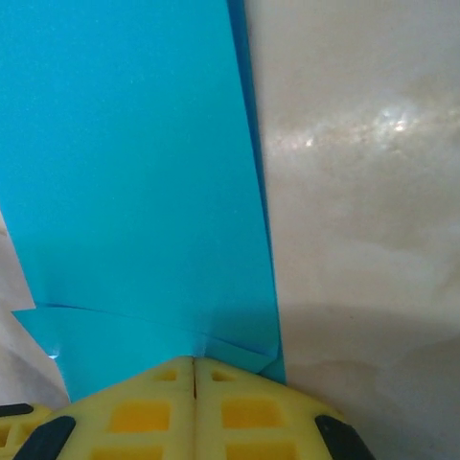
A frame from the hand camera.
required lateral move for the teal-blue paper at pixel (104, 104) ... Left.
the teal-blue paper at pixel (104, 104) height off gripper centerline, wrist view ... 6 cm up.
